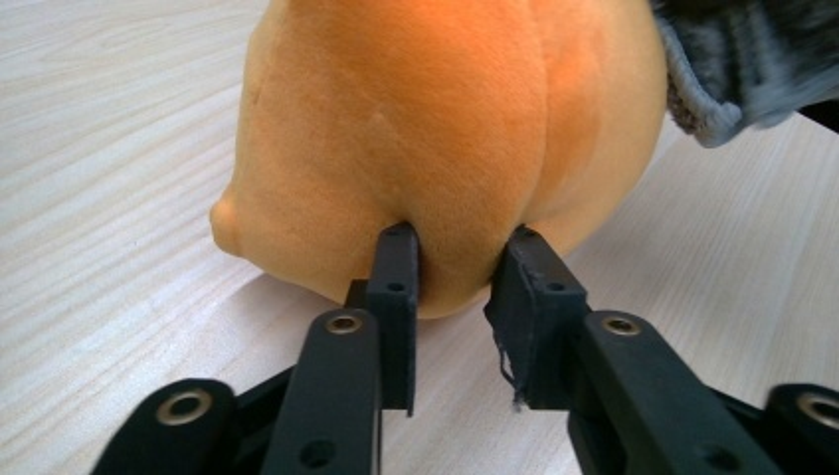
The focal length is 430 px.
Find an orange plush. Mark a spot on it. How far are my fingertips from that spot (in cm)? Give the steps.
Where the fingertips would meet: pixel (456, 266), depth ≈ 11.4 cm
Orange plush: pixel (456, 115), depth ≈ 9.5 cm
Forward = object depth − fingertip depth = 9.5 − 11.4 = -1.9 cm
Right of the fingertips ≈ -0.2 cm
Down from the fingertips ≈ -3.5 cm
Total distance = √(forward² + right² + down²) = √((-1.9)² + (-0.2)² + (-3.5)²) = 4.0 cm
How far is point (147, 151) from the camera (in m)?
0.181
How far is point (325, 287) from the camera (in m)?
0.117
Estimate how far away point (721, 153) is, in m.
0.254
